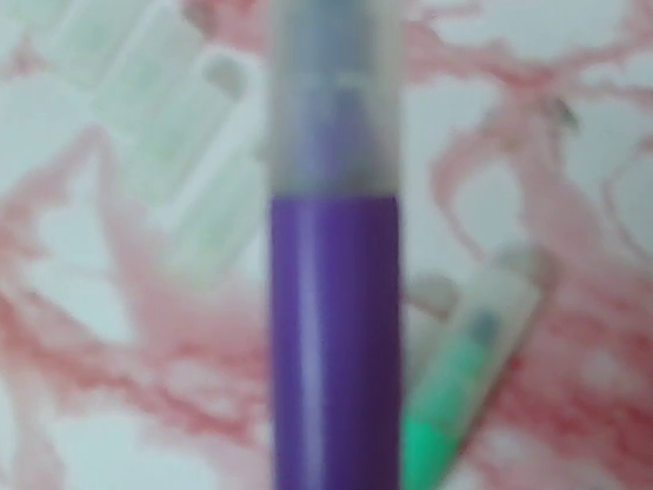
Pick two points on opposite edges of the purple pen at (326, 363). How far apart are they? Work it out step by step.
True size ≈ 1.4 cm
Opposite edges: (272, 363), (400, 363)
Size in pixels = 400 - 272 = 128 px
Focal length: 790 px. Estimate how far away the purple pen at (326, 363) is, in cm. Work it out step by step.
Distance = focal length × true size / size in pixels = 790 × 1.4 / 128 = 8.6 cm
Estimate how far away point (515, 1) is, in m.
0.185
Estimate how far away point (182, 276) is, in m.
0.203
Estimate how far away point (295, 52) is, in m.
0.082
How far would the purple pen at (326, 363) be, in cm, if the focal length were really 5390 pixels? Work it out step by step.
Distance = focal length × true size / size in pixels = 5390 × 1.4 / 128 = 59.0 cm
